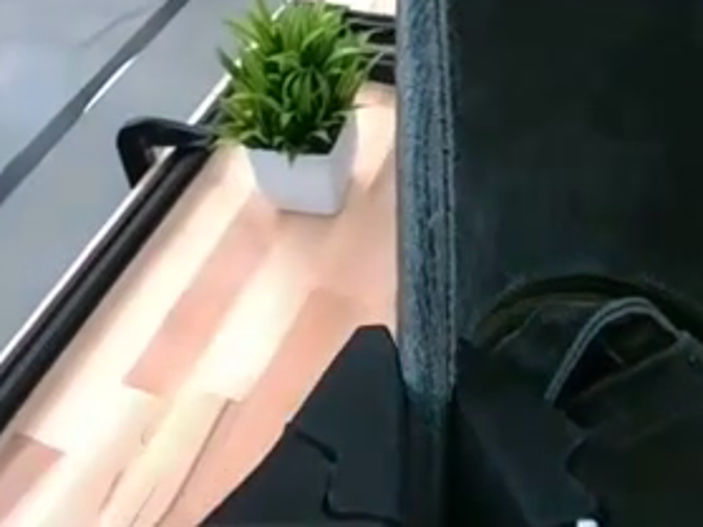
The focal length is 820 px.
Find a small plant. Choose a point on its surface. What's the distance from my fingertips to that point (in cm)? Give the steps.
Where the fingertips would meet: at (425, 369), depth ≈ 11.0 cm
Small plant: at (301, 64), depth ≈ 53.3 cm
Forward = object depth - fingertip depth = 53.3 - 11.0 = 42.3 cm
Right of the fingertips ≈ -4.2 cm
Down from the fingertips ≈ -12.5 cm
Total distance = √(forward² + right² + down²) = √(42.3² + (-4.2)² + (-12.5)²) = 44.3 cm
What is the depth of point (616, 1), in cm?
16.2
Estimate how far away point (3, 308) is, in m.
1.74
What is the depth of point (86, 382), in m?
0.54
